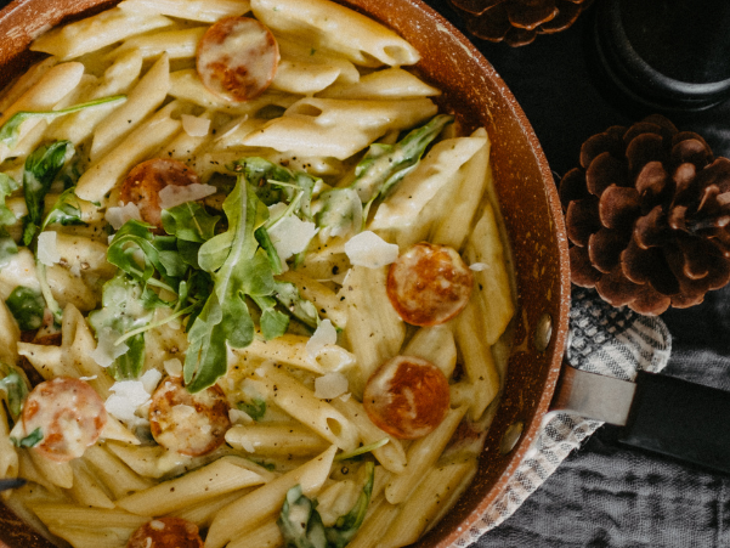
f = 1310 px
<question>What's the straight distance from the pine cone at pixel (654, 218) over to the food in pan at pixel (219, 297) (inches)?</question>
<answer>6.6</answer>
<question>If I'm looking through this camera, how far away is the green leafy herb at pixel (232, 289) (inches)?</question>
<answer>18.9</answer>
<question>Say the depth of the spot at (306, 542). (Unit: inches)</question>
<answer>19.2</answer>
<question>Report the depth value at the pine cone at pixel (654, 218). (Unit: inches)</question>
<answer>19.6</answer>
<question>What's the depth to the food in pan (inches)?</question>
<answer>18.8</answer>
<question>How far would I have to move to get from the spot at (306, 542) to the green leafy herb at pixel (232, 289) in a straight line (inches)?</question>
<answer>3.9</answer>
